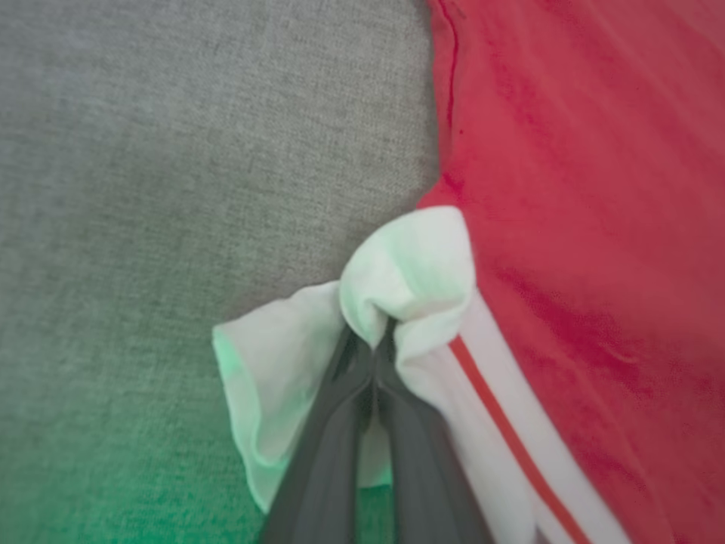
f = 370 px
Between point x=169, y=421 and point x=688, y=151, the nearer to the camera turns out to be point x=169, y=421.
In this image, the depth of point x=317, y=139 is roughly 10 cm.
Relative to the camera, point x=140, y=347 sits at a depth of 8 cm.
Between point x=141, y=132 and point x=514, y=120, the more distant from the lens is point x=514, y=120.
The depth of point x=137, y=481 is 8 cm.
